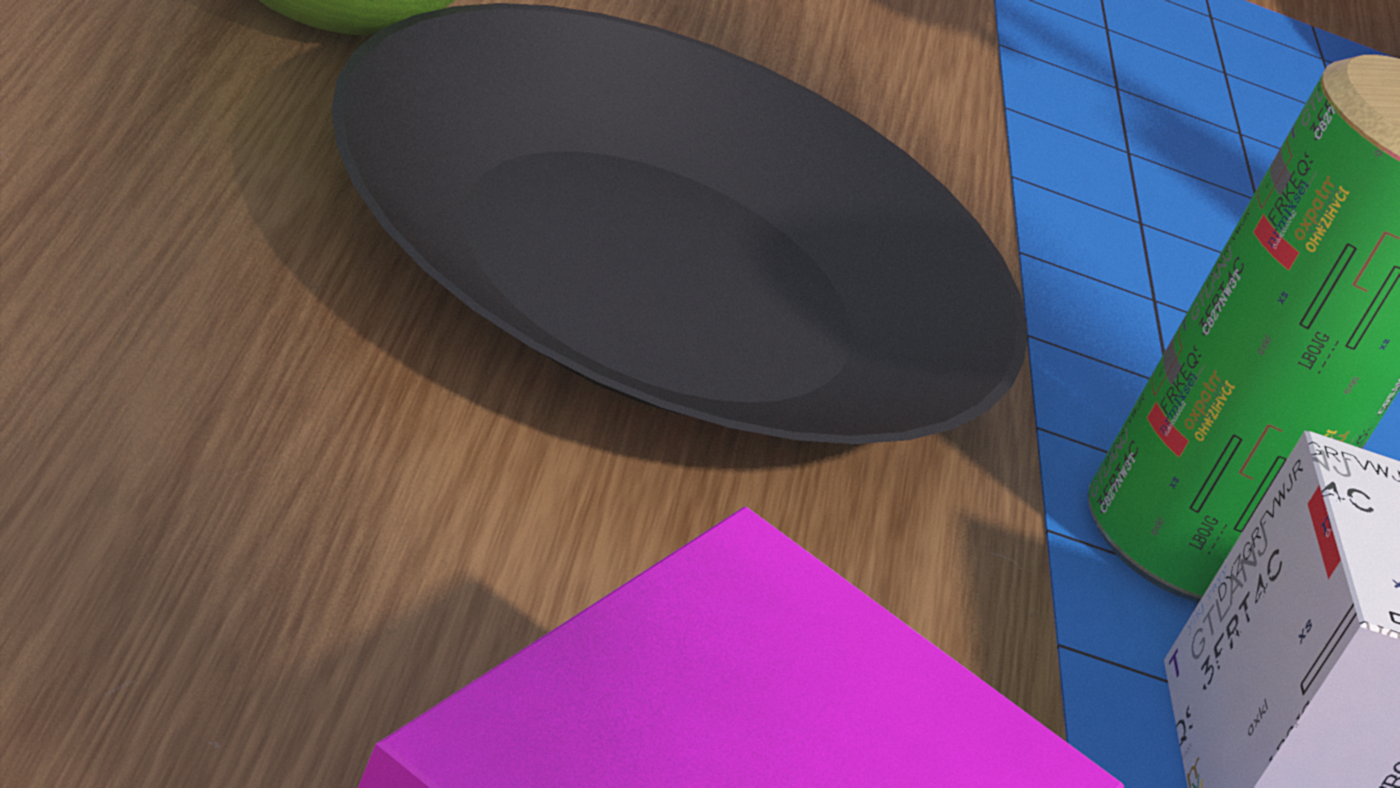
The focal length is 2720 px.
the plate at pixel 679,223 distance to camera: 29 inches
the can at pixel 1270,340 distance to camera: 25 inches
farther of the spot at pixel 231,728 and the spot at pixel 721,397: the spot at pixel 721,397
camera depth of the spot at pixel 584,457: 25 inches
the spot at pixel 505,274 range from camera: 27 inches
nearest pick (the spot at pixel 346,464, the spot at pixel 837,367): the spot at pixel 346,464
